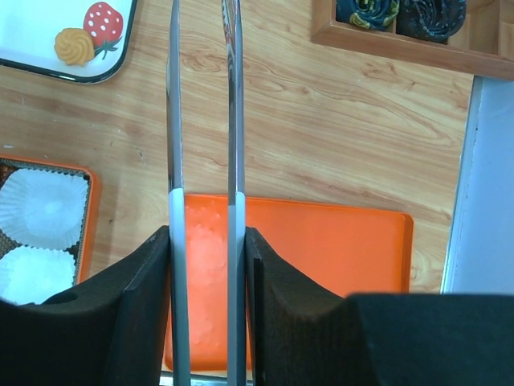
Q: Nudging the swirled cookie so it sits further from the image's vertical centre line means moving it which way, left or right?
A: Left
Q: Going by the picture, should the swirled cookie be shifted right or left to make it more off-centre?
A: Left
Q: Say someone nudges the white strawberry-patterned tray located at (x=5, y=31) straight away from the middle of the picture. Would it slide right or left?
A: Left
